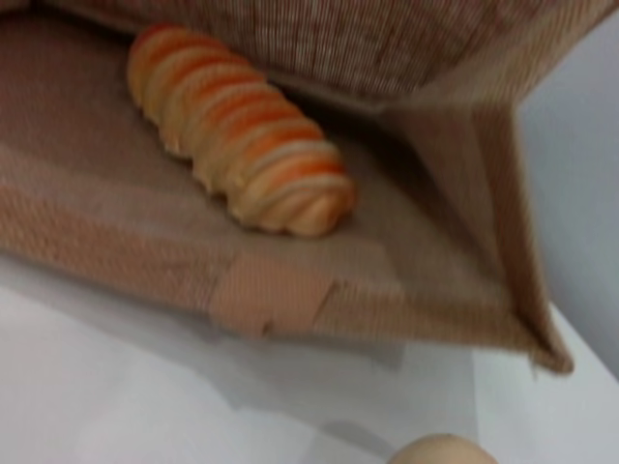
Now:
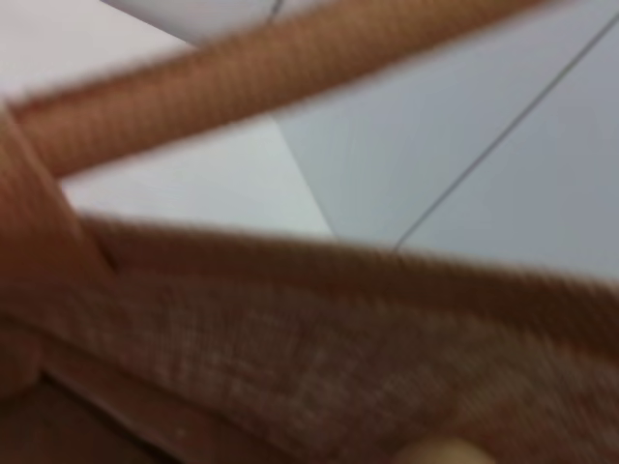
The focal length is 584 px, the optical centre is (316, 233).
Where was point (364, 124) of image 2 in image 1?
out of view
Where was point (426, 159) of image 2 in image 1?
out of view
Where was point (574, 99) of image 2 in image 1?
out of view
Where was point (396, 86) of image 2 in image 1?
out of view
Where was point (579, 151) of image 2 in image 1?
out of view
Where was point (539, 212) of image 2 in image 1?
out of view
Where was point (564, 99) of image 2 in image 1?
out of view
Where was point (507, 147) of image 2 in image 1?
out of view
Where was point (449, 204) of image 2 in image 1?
out of view
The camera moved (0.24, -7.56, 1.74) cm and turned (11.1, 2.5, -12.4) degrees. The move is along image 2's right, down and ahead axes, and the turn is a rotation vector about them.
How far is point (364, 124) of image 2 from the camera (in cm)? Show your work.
In image 1: out of view, so can't triangulate
Depth by eye ~ 58.4 cm
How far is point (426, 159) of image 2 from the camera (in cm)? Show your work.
In image 1: out of view, so can't triangulate
Depth by eye ~ 50.9 cm
